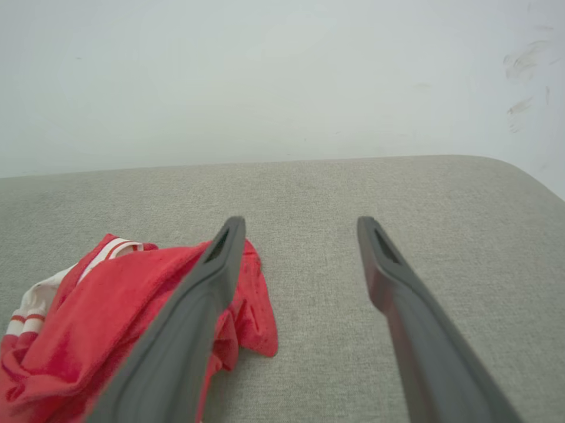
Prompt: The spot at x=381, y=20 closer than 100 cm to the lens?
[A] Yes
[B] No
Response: A

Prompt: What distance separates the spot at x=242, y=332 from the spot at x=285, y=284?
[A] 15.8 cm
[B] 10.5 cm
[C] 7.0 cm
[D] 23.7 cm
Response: C

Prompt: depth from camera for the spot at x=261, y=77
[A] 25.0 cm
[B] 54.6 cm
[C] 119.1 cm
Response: B

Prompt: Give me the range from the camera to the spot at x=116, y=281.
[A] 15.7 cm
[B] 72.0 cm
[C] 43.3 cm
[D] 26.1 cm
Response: A

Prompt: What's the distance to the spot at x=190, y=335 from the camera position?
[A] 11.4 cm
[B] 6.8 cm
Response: B

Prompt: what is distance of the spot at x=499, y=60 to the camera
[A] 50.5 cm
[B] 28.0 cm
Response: A

